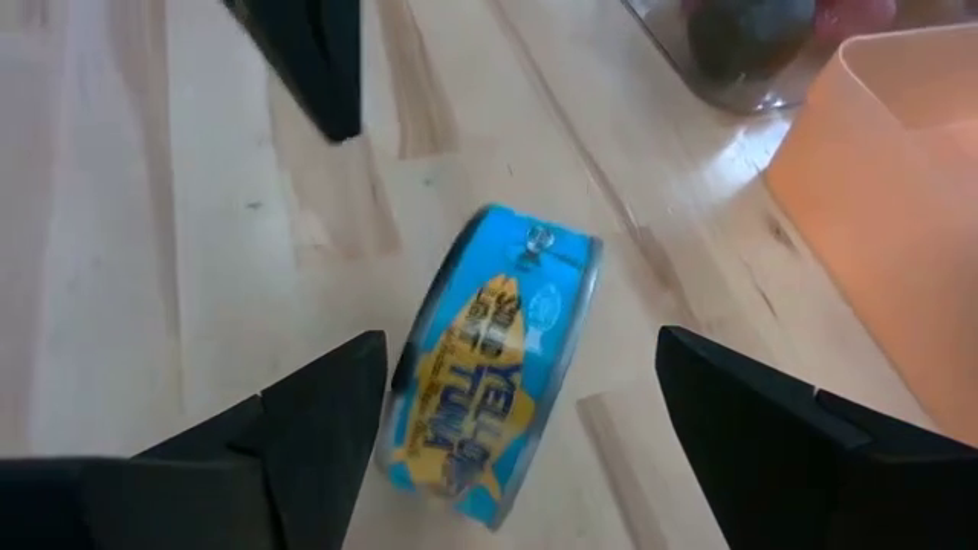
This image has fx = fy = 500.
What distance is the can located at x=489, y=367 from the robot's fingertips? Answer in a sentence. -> The gap between the jaw tips and the can located at x=489, y=367 is about 0.5 in.
